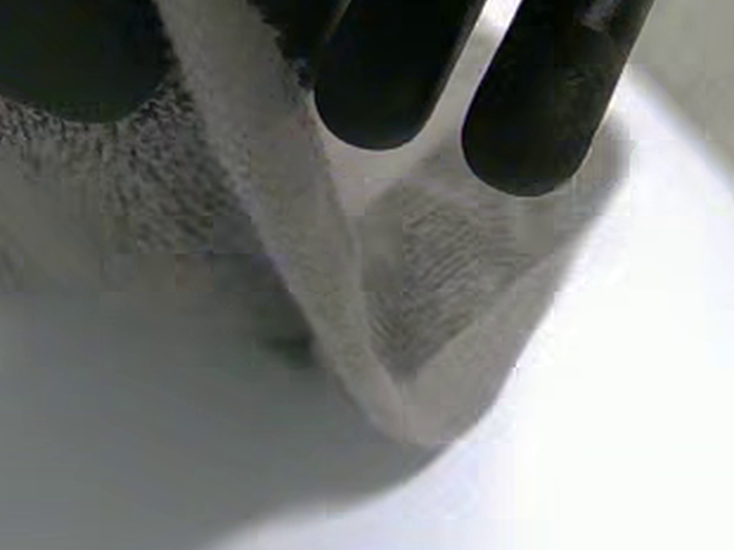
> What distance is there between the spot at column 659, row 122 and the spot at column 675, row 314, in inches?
5.9 inches
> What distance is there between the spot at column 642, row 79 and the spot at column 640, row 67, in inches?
0.3 inches
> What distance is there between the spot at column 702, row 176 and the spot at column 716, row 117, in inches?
1.7 inches
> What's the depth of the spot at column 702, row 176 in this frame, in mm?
582 millimetres
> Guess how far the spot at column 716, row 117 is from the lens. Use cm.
59.6 centimetres
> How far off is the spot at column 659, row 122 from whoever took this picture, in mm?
590 millimetres
